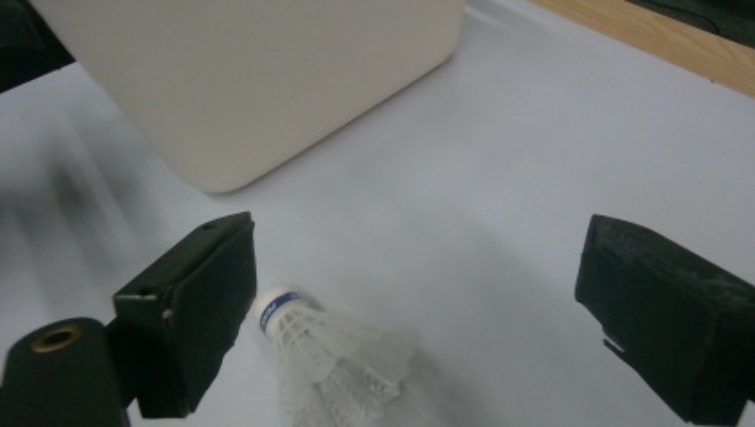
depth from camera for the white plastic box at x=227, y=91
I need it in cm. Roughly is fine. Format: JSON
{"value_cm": 20}

